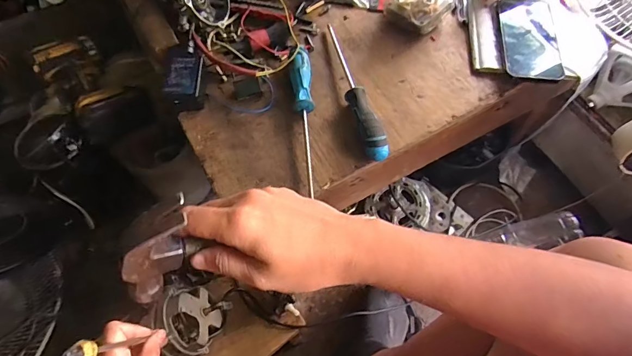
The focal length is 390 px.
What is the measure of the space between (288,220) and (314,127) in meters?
0.291

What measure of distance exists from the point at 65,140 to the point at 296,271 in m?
0.582

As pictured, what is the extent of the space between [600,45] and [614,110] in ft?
0.533

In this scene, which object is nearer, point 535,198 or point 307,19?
point 307,19

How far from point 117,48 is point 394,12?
609 mm

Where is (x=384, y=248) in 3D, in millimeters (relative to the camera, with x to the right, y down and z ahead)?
(46, 47, 263)

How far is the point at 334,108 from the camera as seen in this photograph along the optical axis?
1.816 feet

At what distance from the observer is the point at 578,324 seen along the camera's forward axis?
23.6cm

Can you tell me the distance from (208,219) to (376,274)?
0.119 meters

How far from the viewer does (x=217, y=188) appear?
0.501m

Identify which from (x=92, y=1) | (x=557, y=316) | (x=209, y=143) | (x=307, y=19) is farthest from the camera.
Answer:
(x=92, y=1)

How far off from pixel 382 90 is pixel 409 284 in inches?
14.66

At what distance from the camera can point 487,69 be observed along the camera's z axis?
22.60 inches

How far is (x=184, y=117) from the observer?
54.5 cm

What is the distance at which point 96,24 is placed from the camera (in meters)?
0.826

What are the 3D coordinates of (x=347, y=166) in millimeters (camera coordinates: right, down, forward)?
(42, -15, 513)

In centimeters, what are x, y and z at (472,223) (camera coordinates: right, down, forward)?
(32.3, 9.4, 81.0)

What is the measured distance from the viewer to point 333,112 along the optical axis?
0.550 meters

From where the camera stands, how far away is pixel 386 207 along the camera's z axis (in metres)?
0.725

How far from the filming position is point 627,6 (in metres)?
0.624

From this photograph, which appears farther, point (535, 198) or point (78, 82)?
point (535, 198)

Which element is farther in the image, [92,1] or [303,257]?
[92,1]

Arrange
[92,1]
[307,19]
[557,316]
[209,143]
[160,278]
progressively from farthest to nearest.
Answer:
[92,1] > [307,19] > [209,143] > [160,278] > [557,316]
